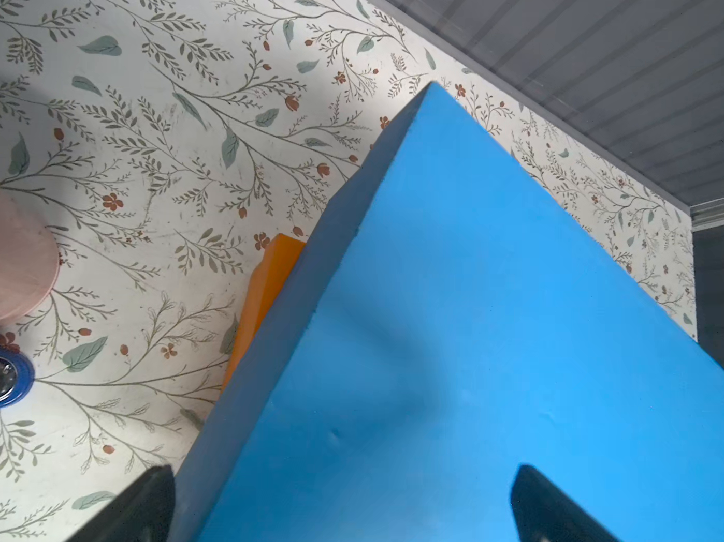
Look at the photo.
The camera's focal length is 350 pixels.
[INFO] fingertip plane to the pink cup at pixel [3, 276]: 12.1 cm
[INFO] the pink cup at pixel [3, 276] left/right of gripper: left
